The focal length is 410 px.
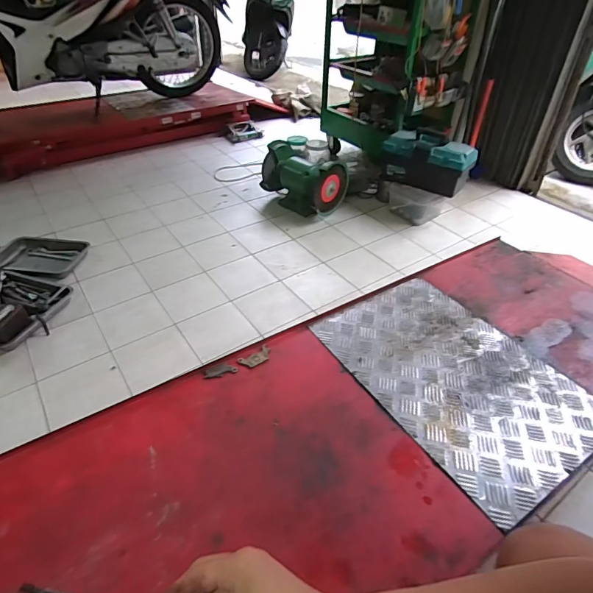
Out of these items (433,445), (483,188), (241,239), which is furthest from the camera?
(483,188)

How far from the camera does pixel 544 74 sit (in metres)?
1.686

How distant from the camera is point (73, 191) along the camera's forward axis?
192.4cm

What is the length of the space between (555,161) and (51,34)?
8.476ft

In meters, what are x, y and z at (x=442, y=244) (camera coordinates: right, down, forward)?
(0.575, -0.204, 1.617)

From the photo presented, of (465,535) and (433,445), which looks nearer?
(465,535)

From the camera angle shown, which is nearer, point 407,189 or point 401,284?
point 401,284

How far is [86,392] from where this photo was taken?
111.3 centimetres

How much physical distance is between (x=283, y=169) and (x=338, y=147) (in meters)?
0.633

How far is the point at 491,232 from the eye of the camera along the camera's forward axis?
1646 millimetres

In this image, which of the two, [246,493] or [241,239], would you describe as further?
[241,239]

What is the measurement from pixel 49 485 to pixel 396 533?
1.976 ft

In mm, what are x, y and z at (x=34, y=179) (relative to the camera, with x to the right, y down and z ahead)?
(-1286, -577, 2018)

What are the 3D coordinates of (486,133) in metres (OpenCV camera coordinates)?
(0.899, -0.770, 1.941)

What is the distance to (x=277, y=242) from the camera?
160.9 cm

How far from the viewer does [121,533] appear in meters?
0.679

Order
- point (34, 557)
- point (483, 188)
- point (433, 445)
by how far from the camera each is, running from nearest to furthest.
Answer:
point (34, 557) → point (433, 445) → point (483, 188)

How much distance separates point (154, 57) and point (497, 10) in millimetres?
1587

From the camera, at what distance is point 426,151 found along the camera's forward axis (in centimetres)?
157.6

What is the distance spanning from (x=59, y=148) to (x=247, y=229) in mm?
1157

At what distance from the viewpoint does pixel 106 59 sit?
2034 mm

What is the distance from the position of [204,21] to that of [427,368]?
7.917 feet

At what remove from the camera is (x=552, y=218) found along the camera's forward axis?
1.797 meters
